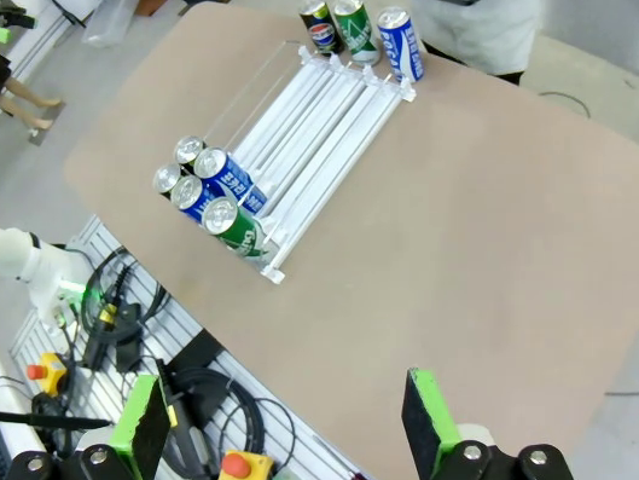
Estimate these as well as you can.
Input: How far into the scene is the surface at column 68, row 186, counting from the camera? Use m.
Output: 2.486m, roughly.
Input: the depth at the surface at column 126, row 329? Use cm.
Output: 87.0cm or so.
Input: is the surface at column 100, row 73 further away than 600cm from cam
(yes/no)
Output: No
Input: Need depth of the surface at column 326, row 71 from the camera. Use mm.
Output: I'd say 764mm.
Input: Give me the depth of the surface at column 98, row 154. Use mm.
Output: Its depth is about 937mm.
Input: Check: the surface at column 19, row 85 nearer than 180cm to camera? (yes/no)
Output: No
